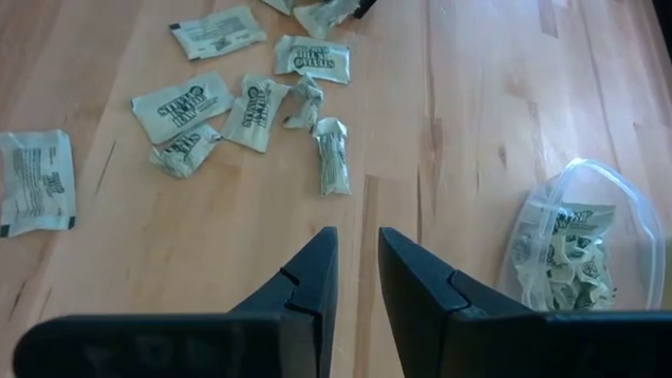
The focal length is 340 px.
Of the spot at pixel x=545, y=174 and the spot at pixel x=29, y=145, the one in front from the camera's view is the spot at pixel x=29, y=145.
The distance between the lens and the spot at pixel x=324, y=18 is 28.4cm.
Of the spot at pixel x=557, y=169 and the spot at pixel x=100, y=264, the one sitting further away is the spot at pixel x=557, y=169.
